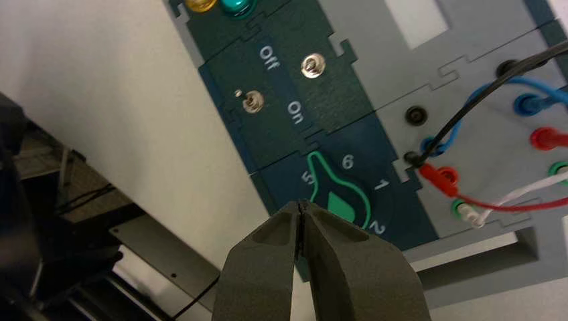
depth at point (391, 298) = 7.0 cm
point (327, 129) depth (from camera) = 20.9 cm
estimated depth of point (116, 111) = 38.4 cm
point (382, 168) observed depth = 20.0 cm
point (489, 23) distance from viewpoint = 17.0 cm
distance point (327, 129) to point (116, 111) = 31.5 cm
